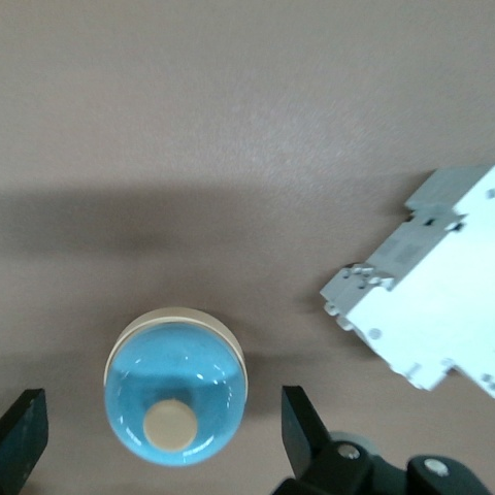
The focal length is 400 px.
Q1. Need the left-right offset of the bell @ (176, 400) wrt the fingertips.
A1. Right: 6 mm.

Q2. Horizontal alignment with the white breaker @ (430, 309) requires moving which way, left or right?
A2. Right.

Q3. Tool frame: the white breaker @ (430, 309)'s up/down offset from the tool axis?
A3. Up: 41 mm.

